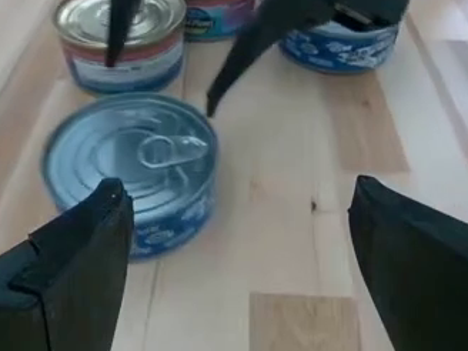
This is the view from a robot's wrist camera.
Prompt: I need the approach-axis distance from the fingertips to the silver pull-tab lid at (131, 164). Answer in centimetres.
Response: 10.3 centimetres

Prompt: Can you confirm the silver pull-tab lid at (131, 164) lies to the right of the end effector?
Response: no

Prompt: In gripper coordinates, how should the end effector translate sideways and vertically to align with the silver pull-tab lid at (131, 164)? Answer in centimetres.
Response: 4.1 centimetres left, then 3.8 centimetres down

